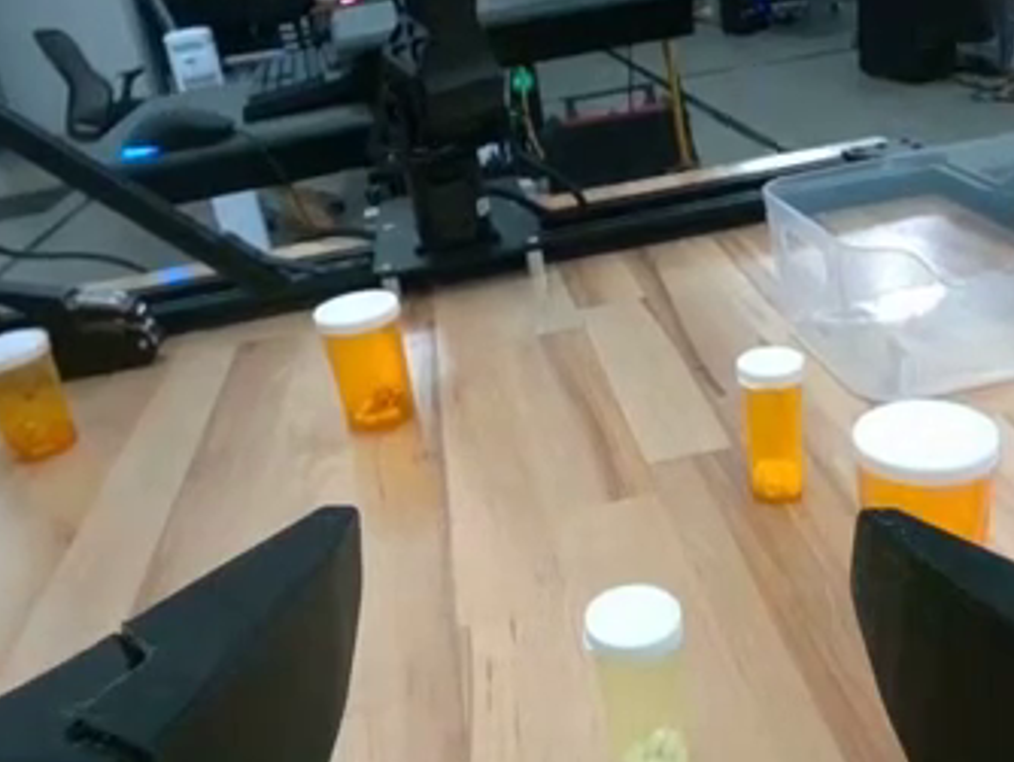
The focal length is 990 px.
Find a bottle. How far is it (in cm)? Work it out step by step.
Pixel: (371, 356)
Edge pixels: (354, 294), (371, 429)
Apparent size = sqrt((371 - 354)**2 + (429 - 294)**2) = 136 px
Actual size ~ 7.5 cm
Distance from the camera = focal length * actual size / apparent size = 990 * 7.5 / 136 = 54.6 cm
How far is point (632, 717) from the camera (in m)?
0.280
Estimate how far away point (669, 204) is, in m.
0.789
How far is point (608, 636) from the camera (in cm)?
27.2
